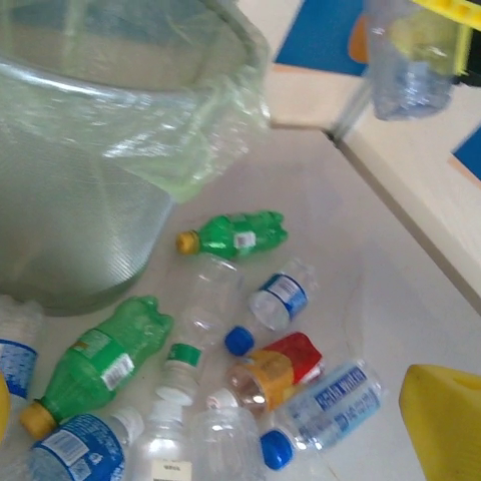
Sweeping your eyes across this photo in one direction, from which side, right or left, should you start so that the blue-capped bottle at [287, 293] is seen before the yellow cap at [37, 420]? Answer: right
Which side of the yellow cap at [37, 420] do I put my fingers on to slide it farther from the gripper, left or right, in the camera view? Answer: right
